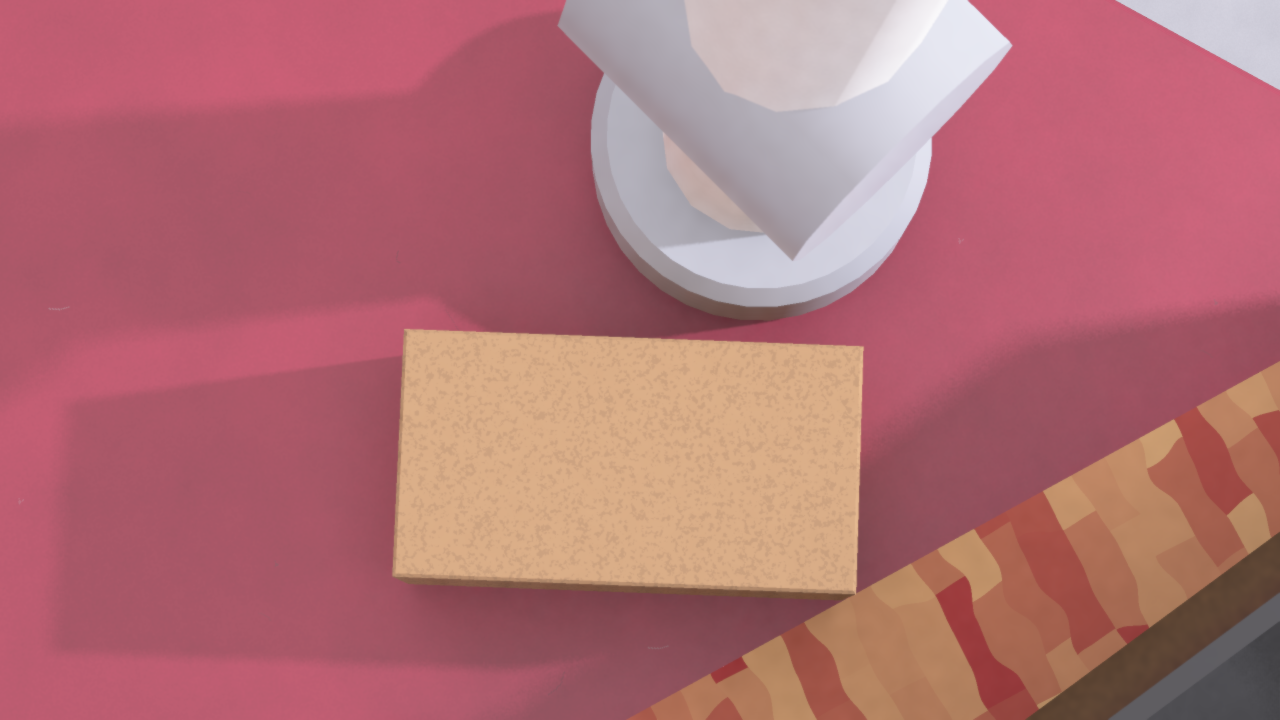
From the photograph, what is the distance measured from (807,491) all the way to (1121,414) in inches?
3.95

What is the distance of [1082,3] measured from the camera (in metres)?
0.760

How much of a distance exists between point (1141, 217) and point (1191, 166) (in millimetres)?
19

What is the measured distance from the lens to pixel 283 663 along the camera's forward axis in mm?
741

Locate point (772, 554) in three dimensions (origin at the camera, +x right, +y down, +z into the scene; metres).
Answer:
(0.031, 0.046, 0.693)

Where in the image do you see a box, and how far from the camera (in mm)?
[628,465], 696 mm

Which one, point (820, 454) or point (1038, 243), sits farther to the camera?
point (1038, 243)

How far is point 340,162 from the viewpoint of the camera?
2.479ft

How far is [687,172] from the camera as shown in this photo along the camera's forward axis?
27.02 inches

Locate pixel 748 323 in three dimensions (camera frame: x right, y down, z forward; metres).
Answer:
(0.028, -0.009, 0.751)

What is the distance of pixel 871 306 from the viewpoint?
2.466ft

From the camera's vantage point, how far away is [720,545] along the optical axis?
0.694 m

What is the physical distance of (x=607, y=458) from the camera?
2.283 ft

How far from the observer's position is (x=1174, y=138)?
757mm

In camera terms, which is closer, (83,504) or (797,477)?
(797,477)

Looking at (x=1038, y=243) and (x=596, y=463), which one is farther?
(x=1038, y=243)

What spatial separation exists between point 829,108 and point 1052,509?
19.9cm
